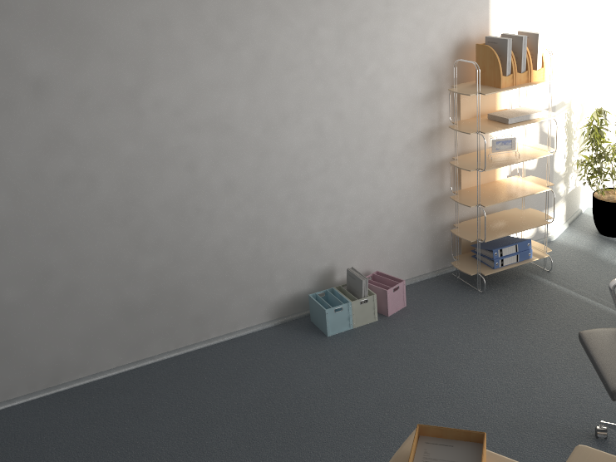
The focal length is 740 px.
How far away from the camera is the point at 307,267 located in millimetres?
4904

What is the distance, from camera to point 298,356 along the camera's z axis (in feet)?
14.9

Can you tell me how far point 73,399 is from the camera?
4302 millimetres

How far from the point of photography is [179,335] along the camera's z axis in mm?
4651

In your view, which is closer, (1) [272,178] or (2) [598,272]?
(1) [272,178]

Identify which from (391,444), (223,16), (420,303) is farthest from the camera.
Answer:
(420,303)

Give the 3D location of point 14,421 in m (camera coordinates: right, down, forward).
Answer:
(-1.65, 1.08, 4.14)

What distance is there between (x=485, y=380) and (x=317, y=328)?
1147mm

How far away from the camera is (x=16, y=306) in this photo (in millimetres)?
4131

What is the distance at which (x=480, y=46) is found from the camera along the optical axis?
15.5 feet

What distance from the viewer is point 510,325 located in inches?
185

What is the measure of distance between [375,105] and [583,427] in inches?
88.0

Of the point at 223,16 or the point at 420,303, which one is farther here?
the point at 420,303

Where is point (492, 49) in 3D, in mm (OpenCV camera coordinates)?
(1160, -1143, 4645)

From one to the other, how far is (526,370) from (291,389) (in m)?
1.33

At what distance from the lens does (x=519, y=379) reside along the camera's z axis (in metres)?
4.16

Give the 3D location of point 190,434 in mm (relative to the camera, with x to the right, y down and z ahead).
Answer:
(-621, 1074, 3925)

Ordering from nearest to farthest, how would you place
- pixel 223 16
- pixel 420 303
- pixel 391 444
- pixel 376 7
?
pixel 391 444 → pixel 223 16 → pixel 376 7 → pixel 420 303

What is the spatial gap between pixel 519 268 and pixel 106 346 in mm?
2929

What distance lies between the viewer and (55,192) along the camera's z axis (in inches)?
158

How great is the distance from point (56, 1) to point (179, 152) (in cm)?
107

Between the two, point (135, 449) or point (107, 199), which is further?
point (107, 199)

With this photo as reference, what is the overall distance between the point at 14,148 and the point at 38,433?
1.56 meters
